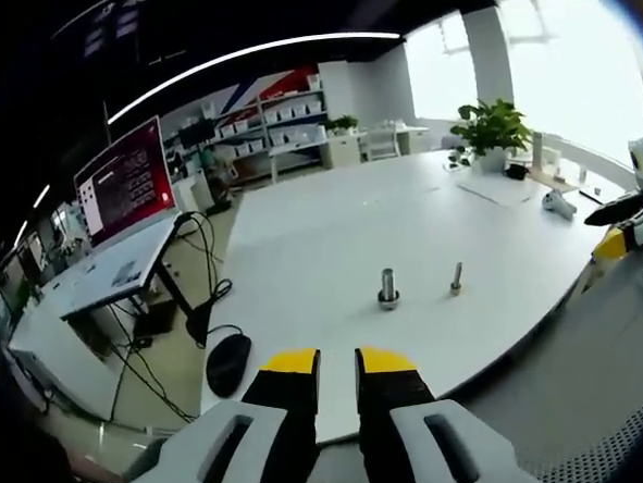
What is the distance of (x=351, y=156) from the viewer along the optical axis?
3042 millimetres

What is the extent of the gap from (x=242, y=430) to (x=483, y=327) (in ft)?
1.127

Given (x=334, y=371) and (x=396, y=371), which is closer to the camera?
(x=396, y=371)

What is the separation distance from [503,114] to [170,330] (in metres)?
2.571

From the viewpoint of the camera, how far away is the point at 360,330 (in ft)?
1.063

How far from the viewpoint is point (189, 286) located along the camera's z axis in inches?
78.28

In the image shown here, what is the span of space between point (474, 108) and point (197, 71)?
5.354 meters

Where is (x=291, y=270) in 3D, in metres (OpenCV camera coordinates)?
(-0.067, 0.063, 0.498)

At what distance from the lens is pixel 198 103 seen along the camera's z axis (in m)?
4.323

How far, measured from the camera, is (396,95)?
4.092m

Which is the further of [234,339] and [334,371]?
[234,339]

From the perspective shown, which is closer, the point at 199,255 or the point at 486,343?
the point at 486,343

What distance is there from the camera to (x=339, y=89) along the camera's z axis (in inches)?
182.10

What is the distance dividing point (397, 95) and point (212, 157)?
3.991 m

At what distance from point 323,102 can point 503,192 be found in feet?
17.224

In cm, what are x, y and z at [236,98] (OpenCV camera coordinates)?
(-212.5, -350.7, 457.3)

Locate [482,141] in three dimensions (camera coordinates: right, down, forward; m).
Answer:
(0.720, -0.458, 0.778)

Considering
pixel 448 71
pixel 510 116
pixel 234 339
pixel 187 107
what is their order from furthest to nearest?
pixel 187 107 > pixel 448 71 > pixel 510 116 > pixel 234 339

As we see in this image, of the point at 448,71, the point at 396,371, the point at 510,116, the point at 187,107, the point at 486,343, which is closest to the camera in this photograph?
the point at 396,371

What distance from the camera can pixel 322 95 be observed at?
4715mm

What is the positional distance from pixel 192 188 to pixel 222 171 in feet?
3.125

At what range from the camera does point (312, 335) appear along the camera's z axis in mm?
334

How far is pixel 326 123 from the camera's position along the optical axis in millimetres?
3290
